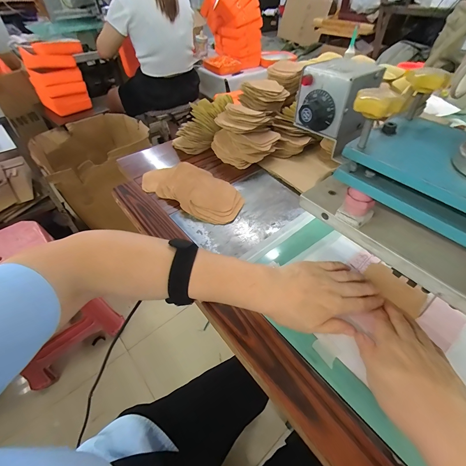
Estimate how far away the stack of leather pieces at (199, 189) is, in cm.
52.8
